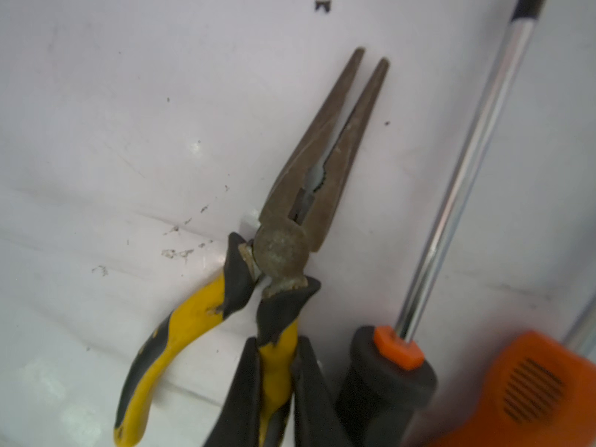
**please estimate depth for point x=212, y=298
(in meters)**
0.086 metres

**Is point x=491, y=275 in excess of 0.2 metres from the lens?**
no

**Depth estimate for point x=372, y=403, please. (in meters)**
0.077 metres

